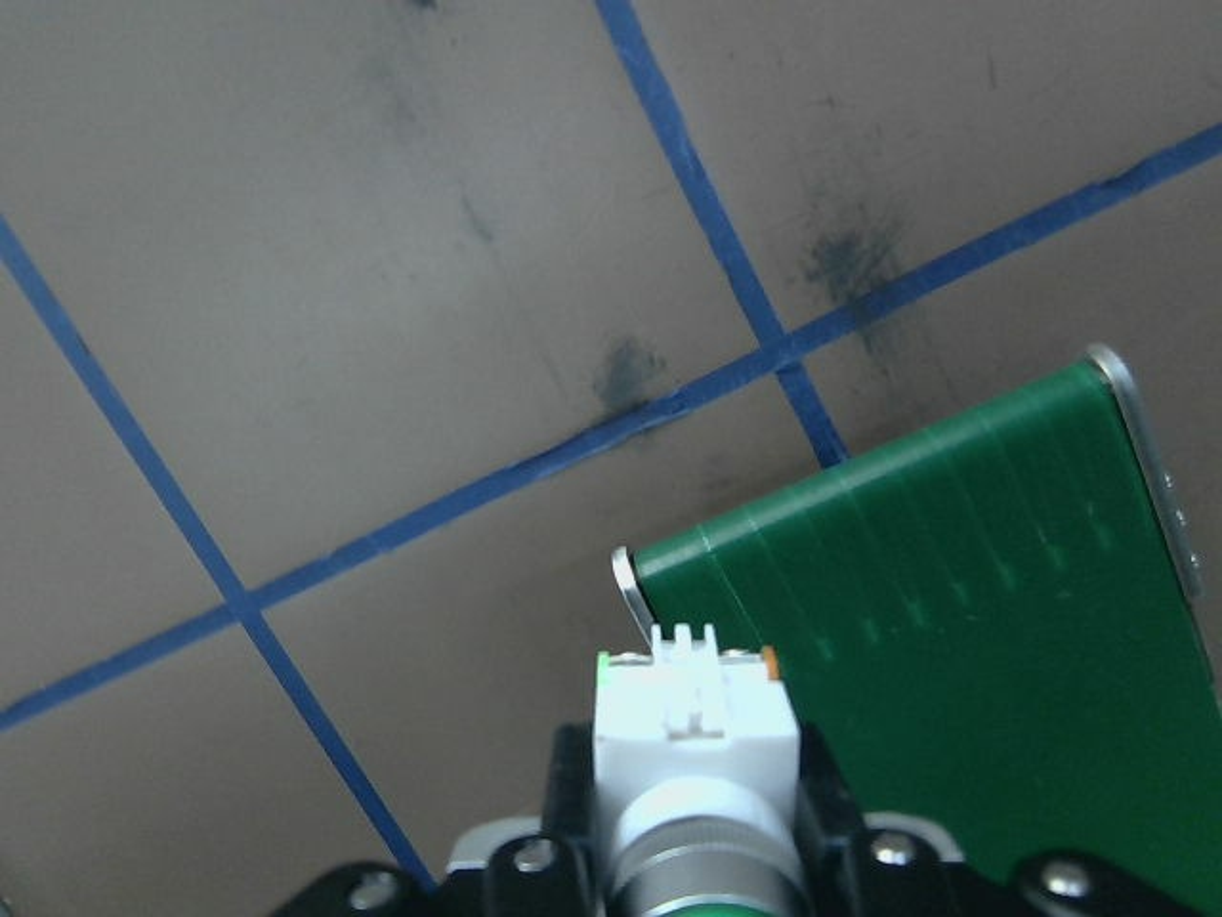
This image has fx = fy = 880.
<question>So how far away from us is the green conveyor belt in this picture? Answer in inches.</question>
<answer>10.7</answer>
